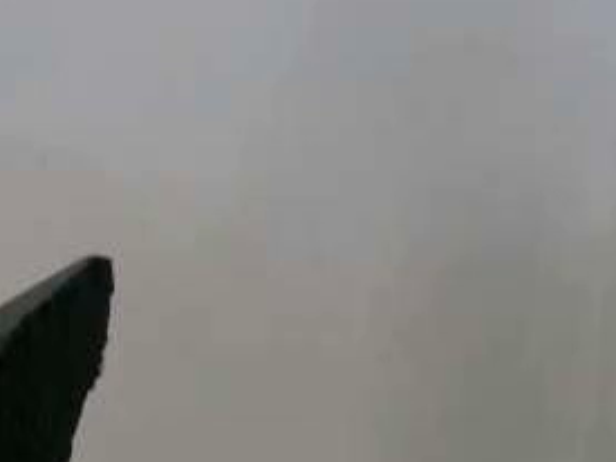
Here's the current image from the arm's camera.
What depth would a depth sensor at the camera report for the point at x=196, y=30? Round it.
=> The estimated depth of the point at x=196, y=30 from the camera is 21 in.
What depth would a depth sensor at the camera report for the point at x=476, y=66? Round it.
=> The estimated depth of the point at x=476, y=66 from the camera is 19 in.
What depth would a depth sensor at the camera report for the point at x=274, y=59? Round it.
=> The estimated depth of the point at x=274, y=59 from the camera is 20 in.
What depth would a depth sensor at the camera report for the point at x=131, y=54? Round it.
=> The estimated depth of the point at x=131, y=54 from the camera is 21 in.
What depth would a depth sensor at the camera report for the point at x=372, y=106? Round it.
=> The estimated depth of the point at x=372, y=106 from the camera is 20 in.
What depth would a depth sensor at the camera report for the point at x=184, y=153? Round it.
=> The estimated depth of the point at x=184, y=153 from the camera is 21 in.
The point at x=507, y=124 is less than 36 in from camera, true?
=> Yes.
